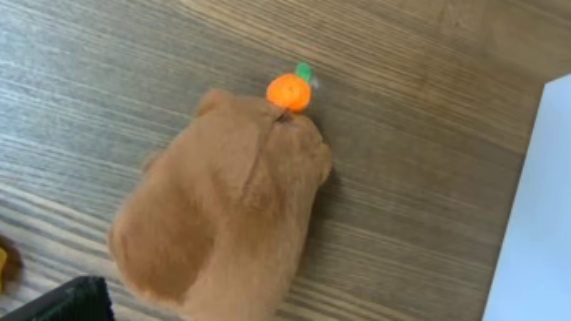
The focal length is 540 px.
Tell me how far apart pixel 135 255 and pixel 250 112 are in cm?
8.0

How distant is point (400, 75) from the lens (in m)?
0.337

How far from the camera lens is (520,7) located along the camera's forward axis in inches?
14.10

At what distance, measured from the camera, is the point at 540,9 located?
1.182 feet

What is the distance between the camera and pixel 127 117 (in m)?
0.309

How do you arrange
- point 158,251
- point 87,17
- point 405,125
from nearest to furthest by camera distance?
1. point 158,251
2. point 87,17
3. point 405,125

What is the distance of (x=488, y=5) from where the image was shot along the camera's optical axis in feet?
1.161

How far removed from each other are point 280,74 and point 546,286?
0.191 m

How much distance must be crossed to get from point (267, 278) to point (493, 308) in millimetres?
157

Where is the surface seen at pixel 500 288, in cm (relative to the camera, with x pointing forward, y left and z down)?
(31.5, -12.9, 7.7)

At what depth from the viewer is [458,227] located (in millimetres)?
331

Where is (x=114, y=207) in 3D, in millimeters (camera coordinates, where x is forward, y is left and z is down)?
(303, 88, 23)

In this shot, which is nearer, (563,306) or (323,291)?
(563,306)

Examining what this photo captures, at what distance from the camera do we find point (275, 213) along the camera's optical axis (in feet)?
0.786

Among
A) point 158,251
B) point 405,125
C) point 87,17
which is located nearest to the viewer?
point 158,251

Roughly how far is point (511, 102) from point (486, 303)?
0.133 m

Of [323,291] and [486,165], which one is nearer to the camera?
[323,291]

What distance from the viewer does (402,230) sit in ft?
1.067

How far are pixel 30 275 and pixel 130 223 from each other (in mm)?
91

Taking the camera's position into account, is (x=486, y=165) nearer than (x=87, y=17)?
No

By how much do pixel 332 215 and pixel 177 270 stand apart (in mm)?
113

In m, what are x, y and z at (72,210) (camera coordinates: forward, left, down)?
(0.300, 0.107, 0.025)

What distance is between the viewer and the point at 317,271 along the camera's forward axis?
0.315m
